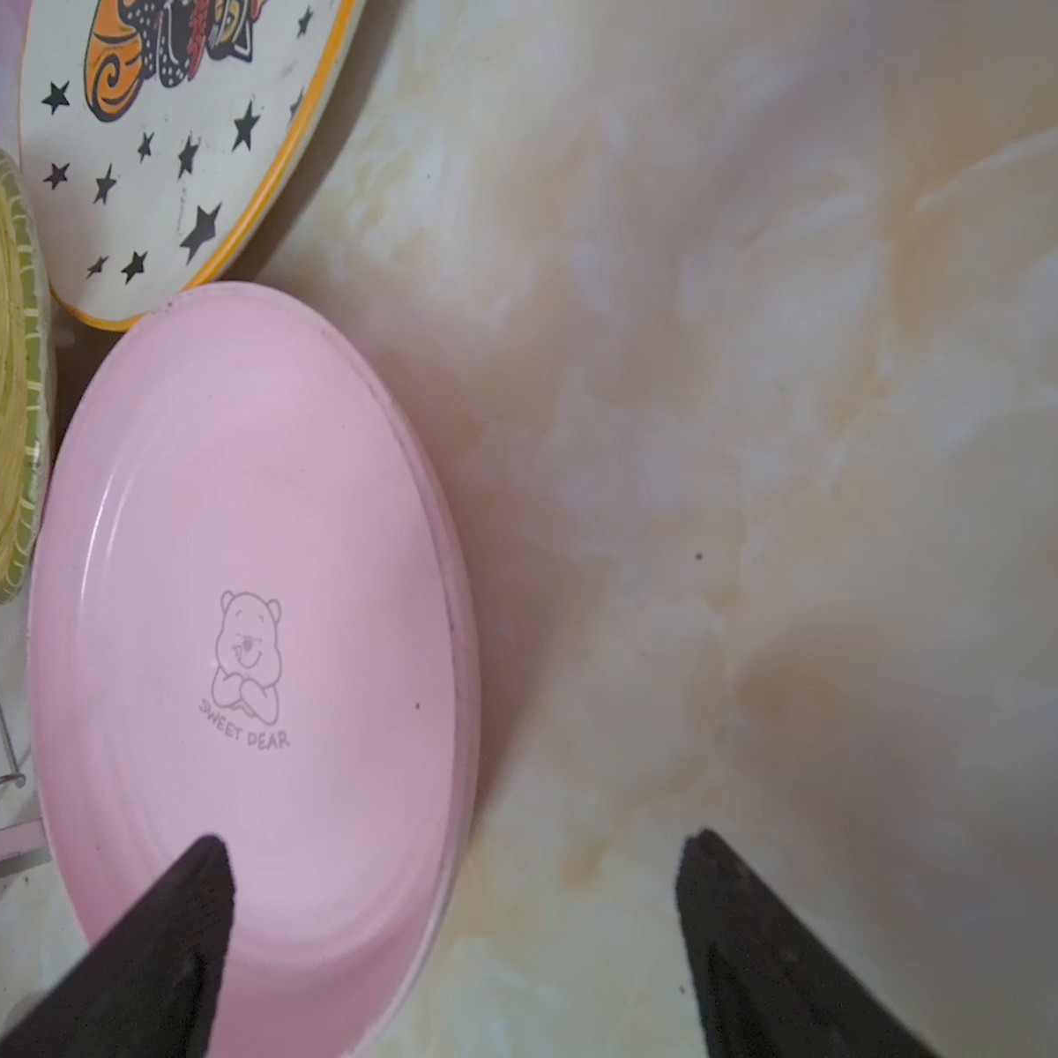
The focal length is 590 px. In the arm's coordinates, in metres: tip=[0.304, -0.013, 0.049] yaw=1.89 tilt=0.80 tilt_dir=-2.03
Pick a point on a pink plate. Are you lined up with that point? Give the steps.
Pink plate: pixel (249, 569)
Going straight down, the gripper lands at: (567, 790)
Gap right in the picture ~ -0.097 m
Gap up in the picture ~ 0.045 m
Picture right, in the arm's axes = (cos(yaw), sin(yaw)) = (cos(1.89), sin(1.89)) = (-0.314, 0.949)
Picture up, in the arm's axes = (-sin(yaw), cos(yaw)) = (-0.949, -0.314)
Move = gap right * picture right + gap up * picture up = -0.097 * (-0.314, 0.949) + 0.045 * (-0.949, -0.314) = (-0.012, -0.106) m
New position = tip + move = (0.304, -0.013) + (-0.012, -0.106) = (0.292, -0.119) m
Distance to move = sqrt((-0.012)**2 + (-0.106)**2) = 0.107 m
Lined up (within 0.02 m)? 0.107 >= 0.02, so no
